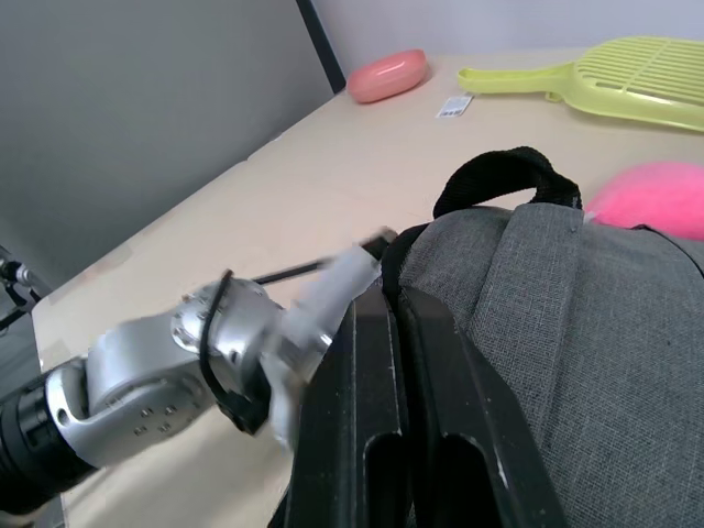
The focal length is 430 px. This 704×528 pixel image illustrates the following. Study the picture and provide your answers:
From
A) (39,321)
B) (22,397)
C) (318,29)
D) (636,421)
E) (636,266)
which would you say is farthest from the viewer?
(318,29)

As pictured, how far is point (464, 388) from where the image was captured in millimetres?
63

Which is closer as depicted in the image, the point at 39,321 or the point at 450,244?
the point at 450,244

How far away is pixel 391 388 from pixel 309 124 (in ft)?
2.473

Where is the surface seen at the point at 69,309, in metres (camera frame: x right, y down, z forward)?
(-0.375, 0.064, 0.560)

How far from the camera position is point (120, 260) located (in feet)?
2.042

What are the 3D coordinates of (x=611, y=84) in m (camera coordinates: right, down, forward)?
(0.261, -0.179, 0.426)

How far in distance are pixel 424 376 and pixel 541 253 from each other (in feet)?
0.210

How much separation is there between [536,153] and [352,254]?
73mm

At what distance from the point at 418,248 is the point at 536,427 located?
2.13 inches

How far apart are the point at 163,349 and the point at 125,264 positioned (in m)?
0.449

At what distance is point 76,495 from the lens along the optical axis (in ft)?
1.022

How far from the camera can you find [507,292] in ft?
0.341

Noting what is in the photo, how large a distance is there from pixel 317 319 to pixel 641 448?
0.308ft

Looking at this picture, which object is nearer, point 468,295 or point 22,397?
point 468,295

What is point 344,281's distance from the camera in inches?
6.08

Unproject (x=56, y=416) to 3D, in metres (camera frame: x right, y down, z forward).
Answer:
(-0.145, 0.076, 0.207)

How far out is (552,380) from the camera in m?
0.091

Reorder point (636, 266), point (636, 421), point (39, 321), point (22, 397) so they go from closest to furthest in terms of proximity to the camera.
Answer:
point (636, 421) < point (636, 266) < point (22, 397) < point (39, 321)

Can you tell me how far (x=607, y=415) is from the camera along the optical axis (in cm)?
8.8

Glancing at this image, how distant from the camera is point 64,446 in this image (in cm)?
20.8

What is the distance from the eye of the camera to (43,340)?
0.519m

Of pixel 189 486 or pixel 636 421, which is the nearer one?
pixel 636 421
